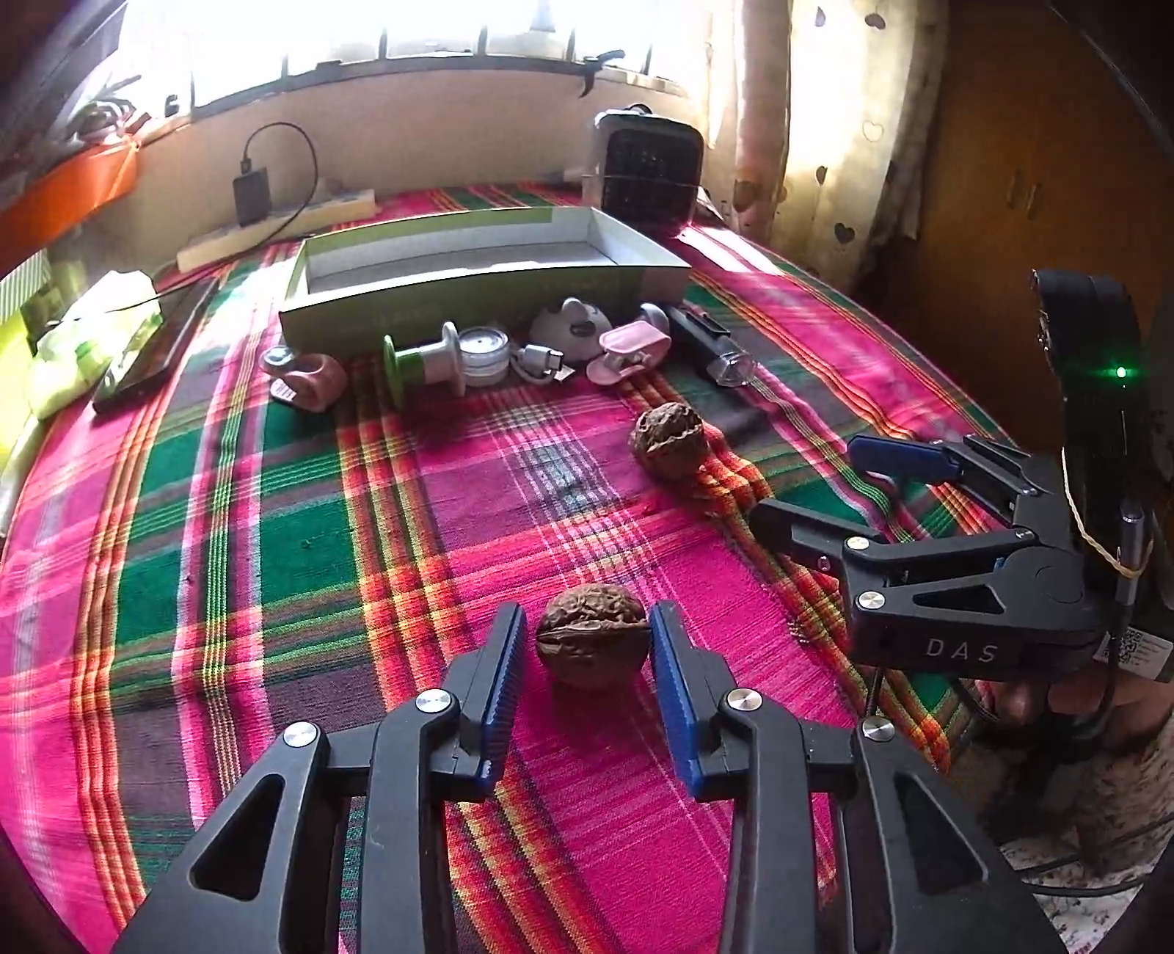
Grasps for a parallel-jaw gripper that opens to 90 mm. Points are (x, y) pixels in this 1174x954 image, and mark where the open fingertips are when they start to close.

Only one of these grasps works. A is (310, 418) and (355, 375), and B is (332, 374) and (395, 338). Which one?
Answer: A

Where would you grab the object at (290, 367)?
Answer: [[283, 415], [353, 371]]

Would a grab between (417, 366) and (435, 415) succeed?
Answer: Yes

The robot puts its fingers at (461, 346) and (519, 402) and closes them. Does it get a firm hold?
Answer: No

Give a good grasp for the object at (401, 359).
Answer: [[380, 371], [417, 424]]

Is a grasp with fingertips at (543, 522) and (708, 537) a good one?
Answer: No

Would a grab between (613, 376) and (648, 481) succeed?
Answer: No

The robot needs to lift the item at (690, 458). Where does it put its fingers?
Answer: [[597, 451], [732, 461]]

